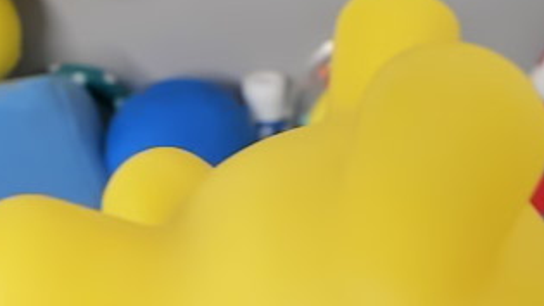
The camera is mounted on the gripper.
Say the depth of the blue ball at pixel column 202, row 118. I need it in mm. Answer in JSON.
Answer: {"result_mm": 359}
